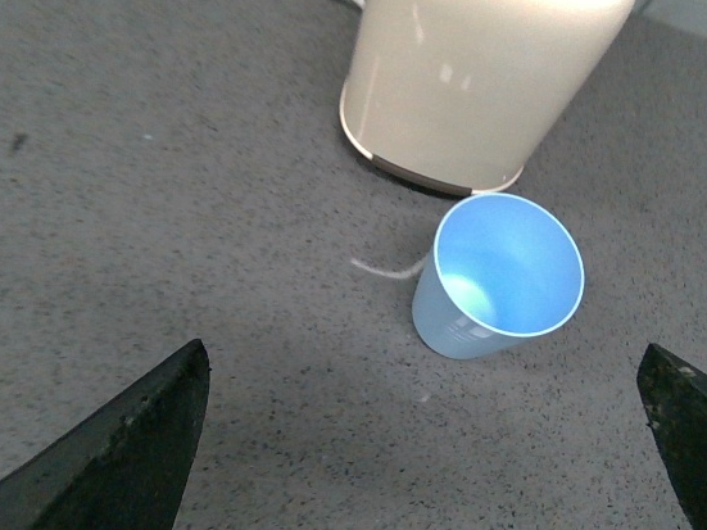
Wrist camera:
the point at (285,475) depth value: 26 centimetres
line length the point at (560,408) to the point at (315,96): 27 centimetres
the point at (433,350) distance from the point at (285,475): 11 centimetres
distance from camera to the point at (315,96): 38 centimetres
